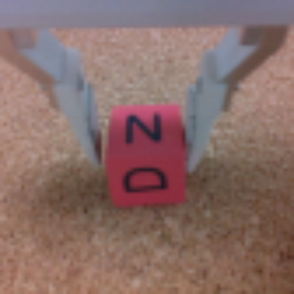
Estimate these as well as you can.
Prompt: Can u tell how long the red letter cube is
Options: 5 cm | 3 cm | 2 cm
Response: 5 cm

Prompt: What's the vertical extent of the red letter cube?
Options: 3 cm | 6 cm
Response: 3 cm

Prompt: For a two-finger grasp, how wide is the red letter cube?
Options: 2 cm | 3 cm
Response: 3 cm

